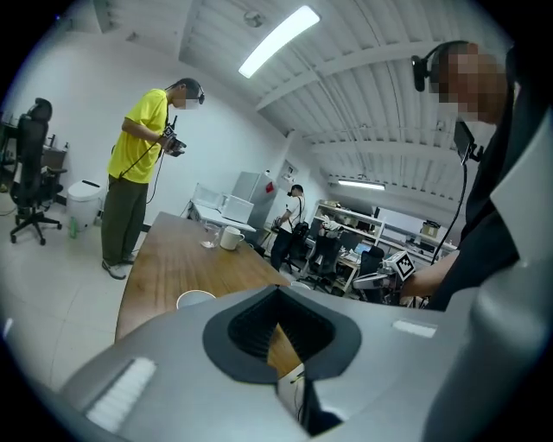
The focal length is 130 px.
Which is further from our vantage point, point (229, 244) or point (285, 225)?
point (285, 225)

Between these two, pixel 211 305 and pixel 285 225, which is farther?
pixel 285 225

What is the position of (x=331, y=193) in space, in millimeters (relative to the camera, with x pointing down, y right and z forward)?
(-870, 1932, 4271)

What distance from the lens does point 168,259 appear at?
351 millimetres

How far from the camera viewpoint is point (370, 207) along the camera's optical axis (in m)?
3.85

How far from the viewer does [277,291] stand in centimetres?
9.8

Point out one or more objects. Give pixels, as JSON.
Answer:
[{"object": "yellow shirt", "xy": [138, 173]}]

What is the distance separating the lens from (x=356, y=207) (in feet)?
14.24

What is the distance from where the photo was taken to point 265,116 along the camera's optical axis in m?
2.23

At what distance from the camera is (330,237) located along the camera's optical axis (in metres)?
1.98

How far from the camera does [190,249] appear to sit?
49.1 cm

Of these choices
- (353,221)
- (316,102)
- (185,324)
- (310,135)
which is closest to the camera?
(185,324)

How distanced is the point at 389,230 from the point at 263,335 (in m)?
4.37

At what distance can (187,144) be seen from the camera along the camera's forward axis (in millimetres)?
1580

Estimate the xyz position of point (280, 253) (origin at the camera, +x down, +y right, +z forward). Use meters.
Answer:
(0.523, 0.073, 1.927)

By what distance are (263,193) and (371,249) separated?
6.482 feet

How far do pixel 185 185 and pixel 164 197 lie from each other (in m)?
0.37

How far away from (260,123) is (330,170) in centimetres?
254.3
